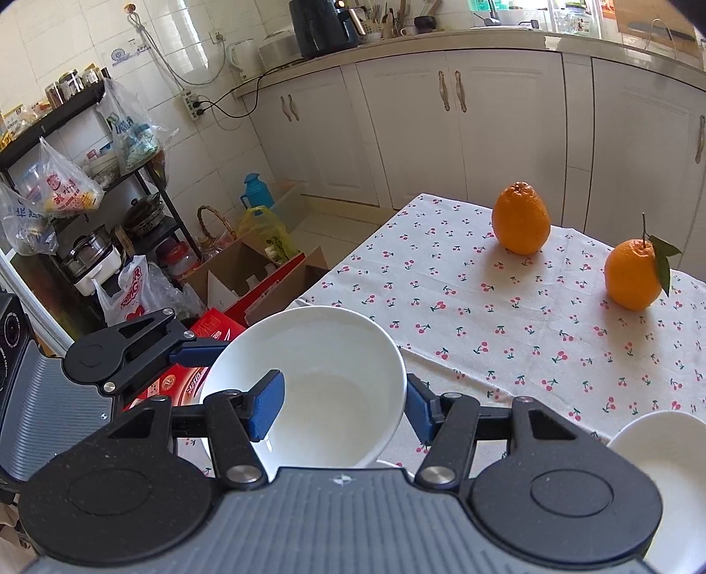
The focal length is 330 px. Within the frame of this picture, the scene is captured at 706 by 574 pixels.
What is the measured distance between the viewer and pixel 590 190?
2.452 ft

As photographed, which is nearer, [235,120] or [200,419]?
[200,419]

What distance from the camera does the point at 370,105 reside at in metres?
1.103

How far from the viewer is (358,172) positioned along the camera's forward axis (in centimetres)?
141.8

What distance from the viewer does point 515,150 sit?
2.810ft

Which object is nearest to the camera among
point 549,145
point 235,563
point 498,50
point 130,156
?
point 235,563

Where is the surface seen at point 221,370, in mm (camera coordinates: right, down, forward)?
(-63, 35, 162)

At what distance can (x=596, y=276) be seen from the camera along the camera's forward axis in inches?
12.84

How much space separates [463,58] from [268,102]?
3.459 ft

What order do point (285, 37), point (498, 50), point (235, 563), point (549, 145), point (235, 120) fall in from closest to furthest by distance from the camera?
point (235, 563) → point (498, 50) → point (549, 145) → point (285, 37) → point (235, 120)

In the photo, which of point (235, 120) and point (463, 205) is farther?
point (235, 120)

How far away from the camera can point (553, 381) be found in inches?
10.34

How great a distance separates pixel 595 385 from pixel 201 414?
1.080ft

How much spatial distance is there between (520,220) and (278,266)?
2.342 feet

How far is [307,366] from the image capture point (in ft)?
0.576

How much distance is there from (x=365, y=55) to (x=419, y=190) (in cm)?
58.7

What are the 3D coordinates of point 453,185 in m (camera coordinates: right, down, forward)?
(0.412, -0.442, 1.125)

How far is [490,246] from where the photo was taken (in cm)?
41.8

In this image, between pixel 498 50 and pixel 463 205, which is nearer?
pixel 463 205

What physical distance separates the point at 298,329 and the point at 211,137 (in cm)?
174.6

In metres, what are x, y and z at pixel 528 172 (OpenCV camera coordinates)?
(0.595, -0.421, 0.875)

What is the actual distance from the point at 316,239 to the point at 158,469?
162.9 centimetres

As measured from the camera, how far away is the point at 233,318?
2.693ft
